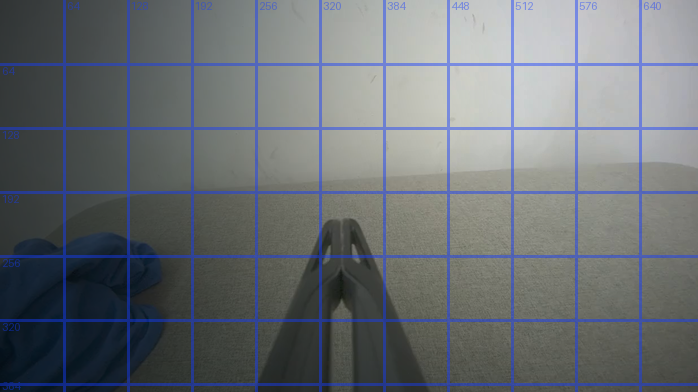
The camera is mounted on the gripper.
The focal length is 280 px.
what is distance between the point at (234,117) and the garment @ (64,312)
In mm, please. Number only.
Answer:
408
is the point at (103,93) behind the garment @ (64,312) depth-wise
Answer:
Yes
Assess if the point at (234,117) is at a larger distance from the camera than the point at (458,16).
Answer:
Yes
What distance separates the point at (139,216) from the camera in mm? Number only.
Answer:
392
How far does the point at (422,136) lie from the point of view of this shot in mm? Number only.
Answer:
559
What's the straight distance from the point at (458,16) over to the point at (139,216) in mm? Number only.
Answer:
572
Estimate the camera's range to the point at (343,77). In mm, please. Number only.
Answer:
485
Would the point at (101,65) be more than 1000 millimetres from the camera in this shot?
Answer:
No
